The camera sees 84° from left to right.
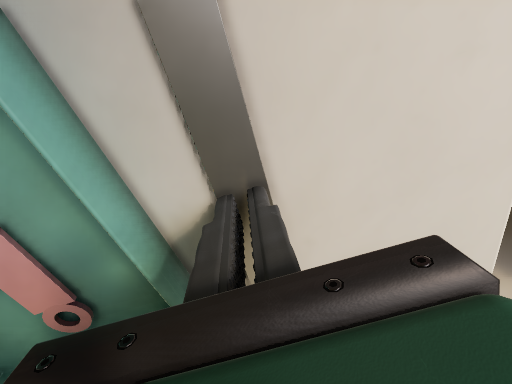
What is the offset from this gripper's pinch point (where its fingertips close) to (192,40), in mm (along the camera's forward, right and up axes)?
(-50, -23, 82)

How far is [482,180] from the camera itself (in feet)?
0.674

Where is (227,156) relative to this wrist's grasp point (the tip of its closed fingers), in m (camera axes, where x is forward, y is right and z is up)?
(-0.018, -0.010, 0.031)

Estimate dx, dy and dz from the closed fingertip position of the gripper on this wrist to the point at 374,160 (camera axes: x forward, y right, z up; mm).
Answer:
(1, 84, 31)

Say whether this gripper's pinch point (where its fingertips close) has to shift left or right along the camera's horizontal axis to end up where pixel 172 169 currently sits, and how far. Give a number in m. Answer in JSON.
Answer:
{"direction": "left", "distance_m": 0.043}

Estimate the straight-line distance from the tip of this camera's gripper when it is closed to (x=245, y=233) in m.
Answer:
0.023

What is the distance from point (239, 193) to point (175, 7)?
103 mm

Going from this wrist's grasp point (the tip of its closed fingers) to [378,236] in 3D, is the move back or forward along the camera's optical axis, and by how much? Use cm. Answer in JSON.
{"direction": "forward", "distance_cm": 3.7}

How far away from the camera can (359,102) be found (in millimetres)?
164

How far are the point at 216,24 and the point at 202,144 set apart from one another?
60mm

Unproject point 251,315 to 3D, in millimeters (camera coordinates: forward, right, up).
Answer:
(64, -1, -28)

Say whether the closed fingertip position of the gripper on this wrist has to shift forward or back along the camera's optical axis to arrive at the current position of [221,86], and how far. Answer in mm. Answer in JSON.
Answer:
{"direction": "back", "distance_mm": 38}

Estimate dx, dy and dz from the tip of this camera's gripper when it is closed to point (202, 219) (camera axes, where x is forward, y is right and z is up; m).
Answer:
(0.009, -0.029, -0.008)

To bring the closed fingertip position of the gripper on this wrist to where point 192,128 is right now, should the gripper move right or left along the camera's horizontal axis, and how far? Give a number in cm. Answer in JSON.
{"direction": "left", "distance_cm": 2.8}

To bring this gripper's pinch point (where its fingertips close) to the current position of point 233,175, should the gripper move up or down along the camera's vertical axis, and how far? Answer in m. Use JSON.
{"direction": "up", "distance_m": 0.020}

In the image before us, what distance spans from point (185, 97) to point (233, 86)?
0.025 meters

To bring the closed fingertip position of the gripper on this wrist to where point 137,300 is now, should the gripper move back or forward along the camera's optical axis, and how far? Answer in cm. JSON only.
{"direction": "forward", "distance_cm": 3.9}

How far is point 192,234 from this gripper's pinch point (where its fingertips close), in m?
0.045

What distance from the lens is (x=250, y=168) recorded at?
0.174 metres

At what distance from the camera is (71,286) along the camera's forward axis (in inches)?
8.21
